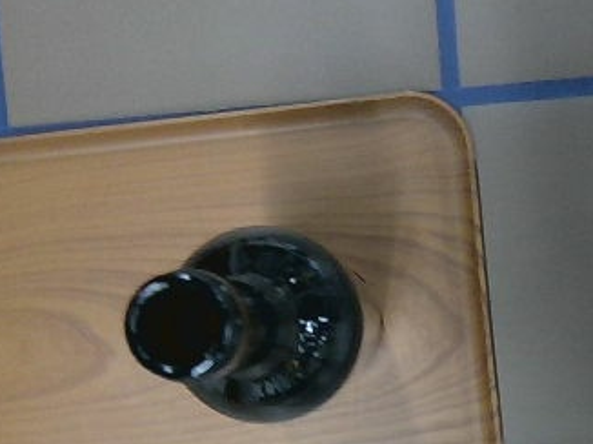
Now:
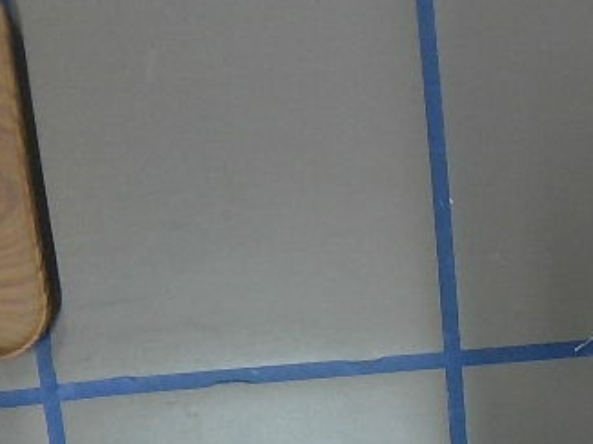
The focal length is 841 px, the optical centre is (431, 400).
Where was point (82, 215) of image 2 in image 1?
[530, 353]
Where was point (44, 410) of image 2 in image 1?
out of view
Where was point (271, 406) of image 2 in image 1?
out of view
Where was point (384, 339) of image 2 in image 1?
out of view
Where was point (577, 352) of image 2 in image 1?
out of view
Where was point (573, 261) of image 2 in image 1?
out of view
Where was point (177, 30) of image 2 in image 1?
out of view
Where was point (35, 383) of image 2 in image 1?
out of view
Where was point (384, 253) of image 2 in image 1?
out of view
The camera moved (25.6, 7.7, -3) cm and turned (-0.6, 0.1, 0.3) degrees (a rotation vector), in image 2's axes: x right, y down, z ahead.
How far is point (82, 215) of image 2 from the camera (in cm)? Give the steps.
Same point in image 1: (530, 353)
Lens distortion: small
Corrected for the turn = (530, 353) rotated by (0.6, -0.1, -0.3) degrees = (528, 344)
Parallax in x = 528 - 82 = 446 px
Pixels from centre = 528 - 431 = 97 px
Depth = (focal length * move right - pixels from centre * move ahead) / parallax = (841 * 25.6 - 97 * (-3)) / 446 = (21529.6 - (-291)) / 446 = 21820.6 / 446 = 48.9 cm
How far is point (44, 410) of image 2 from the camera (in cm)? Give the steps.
Same point in image 1: out of view, so can't triangulate
Depth by eye ≈ 50.2 cm
